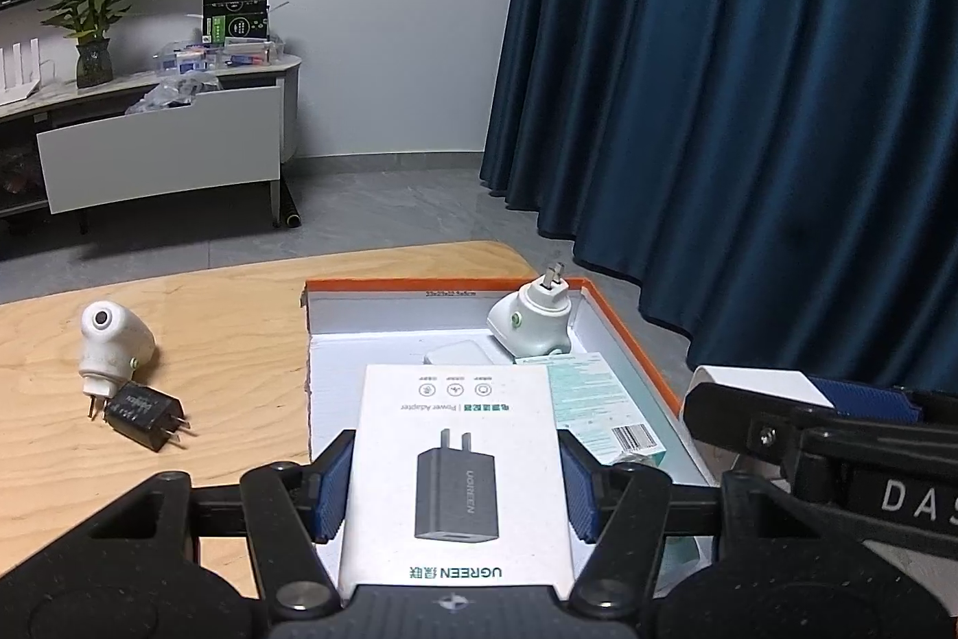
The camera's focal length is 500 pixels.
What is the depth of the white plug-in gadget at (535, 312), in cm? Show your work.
Physical size: about 6.5 cm
Opposite edges: (487, 318), (572, 308)
Apparent size = sqrt((572 - 487)^2 + (318 - 308)^2) = 86 px
Depth = focal length * physical size / apparent size = 500 * 6.5 / 86 = 37.8 cm
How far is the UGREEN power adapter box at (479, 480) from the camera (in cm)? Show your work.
Physical size: about 4.9 cm
Opposite edges: (350, 480), (561, 481)
Apparent size = sqrt((561 - 350)^2 + (481 - 480)^2) = 211 px
Depth = focal length * physical size / apparent size = 500 * 4.9 / 211 = 11.6 cm
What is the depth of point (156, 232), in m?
1.229
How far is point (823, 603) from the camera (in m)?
0.048
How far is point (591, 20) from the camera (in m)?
1.133
